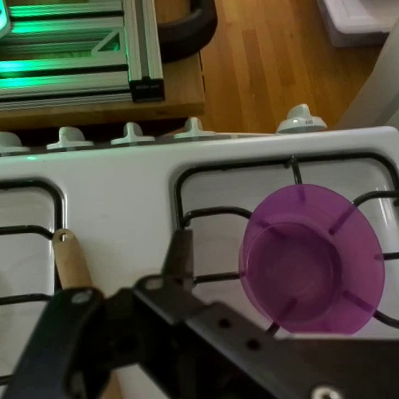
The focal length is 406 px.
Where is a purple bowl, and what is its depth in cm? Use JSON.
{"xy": [303, 265], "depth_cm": 36.7}
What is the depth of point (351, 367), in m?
0.086
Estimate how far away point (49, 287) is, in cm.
36.5
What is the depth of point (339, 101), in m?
1.561
